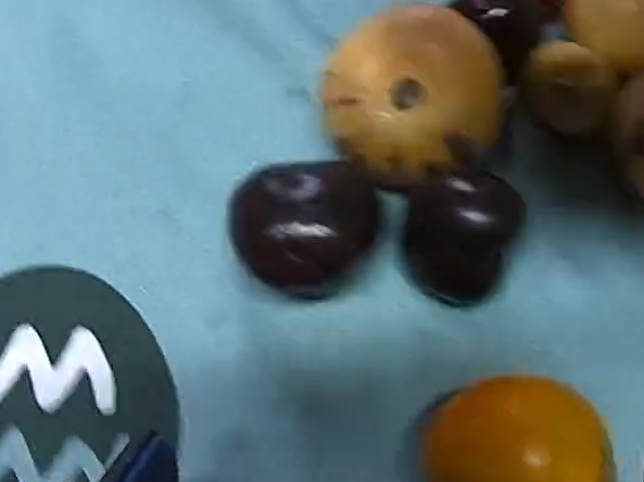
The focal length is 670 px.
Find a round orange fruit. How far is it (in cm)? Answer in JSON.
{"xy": [517, 456], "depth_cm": 12.6}
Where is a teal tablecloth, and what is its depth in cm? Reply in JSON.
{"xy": [28, 53], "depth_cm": 17.4}
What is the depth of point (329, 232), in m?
0.144
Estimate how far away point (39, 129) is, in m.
0.166
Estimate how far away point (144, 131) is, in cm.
17.0
